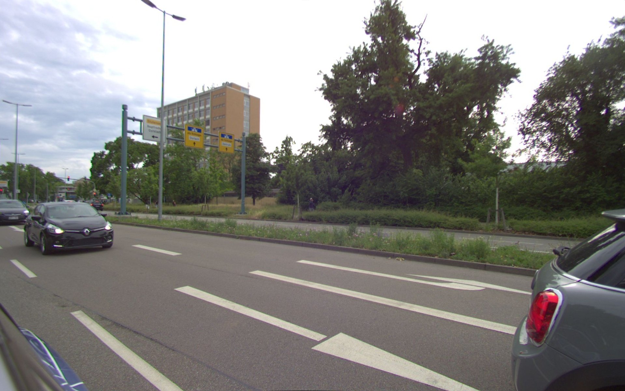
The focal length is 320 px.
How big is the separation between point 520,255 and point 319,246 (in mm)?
4871

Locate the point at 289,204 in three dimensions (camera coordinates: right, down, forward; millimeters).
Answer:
(-2769, 1519, 50844)

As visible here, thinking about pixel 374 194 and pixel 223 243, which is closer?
pixel 223 243

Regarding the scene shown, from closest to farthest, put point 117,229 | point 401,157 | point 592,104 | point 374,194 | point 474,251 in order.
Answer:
point 474,251, point 117,229, point 592,104, point 374,194, point 401,157

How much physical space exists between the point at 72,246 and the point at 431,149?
2824cm

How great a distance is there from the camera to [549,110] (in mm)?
20183

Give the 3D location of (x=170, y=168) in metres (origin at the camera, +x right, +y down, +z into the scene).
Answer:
(-23.61, -4.23, 55.76)

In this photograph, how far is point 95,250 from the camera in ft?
32.2

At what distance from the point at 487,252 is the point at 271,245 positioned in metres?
6.01

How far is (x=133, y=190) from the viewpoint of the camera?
7072 centimetres

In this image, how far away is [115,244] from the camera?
1110 cm

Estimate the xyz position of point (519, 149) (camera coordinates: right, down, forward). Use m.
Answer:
(10.70, -2.20, 16.43)

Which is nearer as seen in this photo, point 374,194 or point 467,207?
point 467,207

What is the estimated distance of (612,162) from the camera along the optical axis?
65.8 feet

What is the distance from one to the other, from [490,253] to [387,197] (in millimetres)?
21934

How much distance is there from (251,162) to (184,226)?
108 ft

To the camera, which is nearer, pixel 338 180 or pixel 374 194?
pixel 374 194

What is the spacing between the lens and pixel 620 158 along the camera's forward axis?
20065mm

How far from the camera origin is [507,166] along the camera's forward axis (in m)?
16.6

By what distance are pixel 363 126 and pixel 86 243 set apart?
22.0 metres

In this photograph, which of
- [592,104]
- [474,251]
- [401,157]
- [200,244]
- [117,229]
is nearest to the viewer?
[474,251]

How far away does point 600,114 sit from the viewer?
64.5ft

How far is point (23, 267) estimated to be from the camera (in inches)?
291
